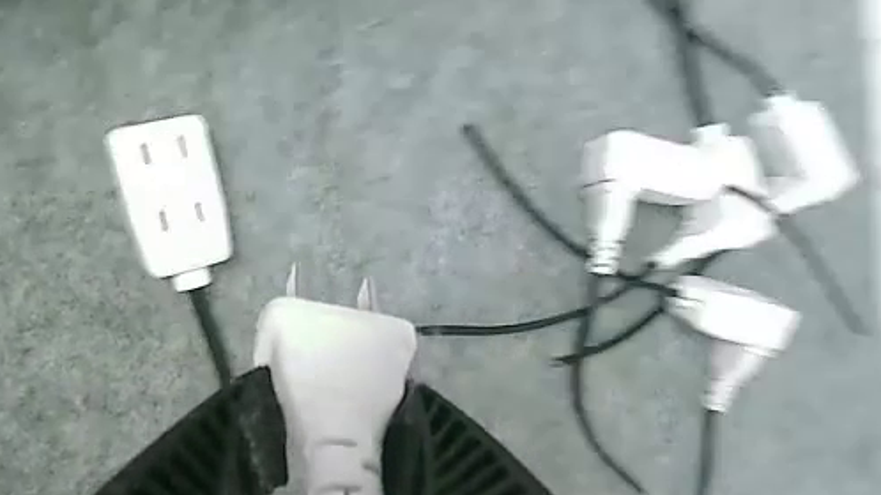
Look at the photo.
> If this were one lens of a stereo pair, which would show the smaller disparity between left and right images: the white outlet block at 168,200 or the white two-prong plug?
The white outlet block.
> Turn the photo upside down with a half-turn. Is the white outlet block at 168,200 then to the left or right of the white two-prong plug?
Right.
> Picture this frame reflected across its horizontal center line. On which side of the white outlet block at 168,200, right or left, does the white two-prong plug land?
Right.
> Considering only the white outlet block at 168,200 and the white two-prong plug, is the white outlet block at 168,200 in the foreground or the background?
The background.
